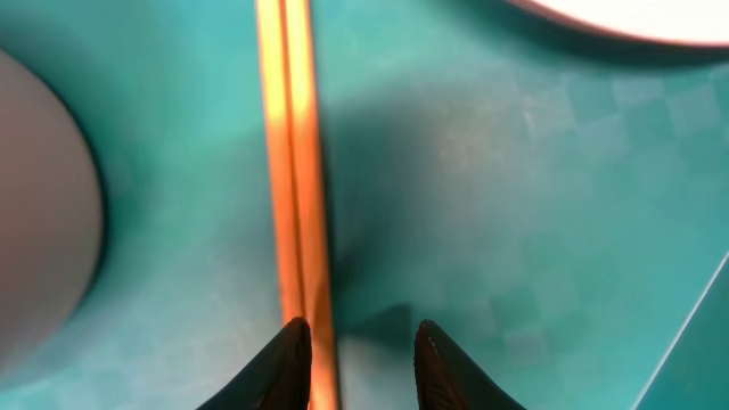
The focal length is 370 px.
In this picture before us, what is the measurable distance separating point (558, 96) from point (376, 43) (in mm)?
52

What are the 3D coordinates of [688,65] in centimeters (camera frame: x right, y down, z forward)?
(8.8, -3.7, 9.8)

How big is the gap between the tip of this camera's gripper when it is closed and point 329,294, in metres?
0.02

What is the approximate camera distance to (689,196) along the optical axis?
0.10m

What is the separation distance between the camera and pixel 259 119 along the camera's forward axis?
0.10 metres

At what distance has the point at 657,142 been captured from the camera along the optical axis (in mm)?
100

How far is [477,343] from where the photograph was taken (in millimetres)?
109

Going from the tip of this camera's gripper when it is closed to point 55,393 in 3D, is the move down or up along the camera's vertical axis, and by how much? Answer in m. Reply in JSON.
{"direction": "down", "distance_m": 0.026}

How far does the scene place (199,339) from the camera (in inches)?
4.44

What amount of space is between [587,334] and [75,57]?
6.65 inches

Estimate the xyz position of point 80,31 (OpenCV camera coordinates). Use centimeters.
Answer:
(-8.1, -5.0, 10.6)

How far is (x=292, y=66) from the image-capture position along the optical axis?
0.10m

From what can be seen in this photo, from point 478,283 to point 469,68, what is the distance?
0.06 meters

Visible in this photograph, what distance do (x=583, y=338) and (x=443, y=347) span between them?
0.06 meters

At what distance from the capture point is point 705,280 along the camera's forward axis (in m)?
0.10

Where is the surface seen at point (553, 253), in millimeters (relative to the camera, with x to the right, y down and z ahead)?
(55, 14, 105)

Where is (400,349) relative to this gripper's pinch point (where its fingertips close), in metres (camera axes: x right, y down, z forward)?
(0.012, 0.009, 0.015)

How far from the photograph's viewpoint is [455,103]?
0.336ft

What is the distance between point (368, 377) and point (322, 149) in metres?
0.07

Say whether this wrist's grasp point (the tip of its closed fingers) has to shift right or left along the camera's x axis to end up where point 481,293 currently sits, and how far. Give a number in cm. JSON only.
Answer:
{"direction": "right", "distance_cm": 3.5}

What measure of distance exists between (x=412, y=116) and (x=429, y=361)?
2.48 inches

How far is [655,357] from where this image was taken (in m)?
0.11
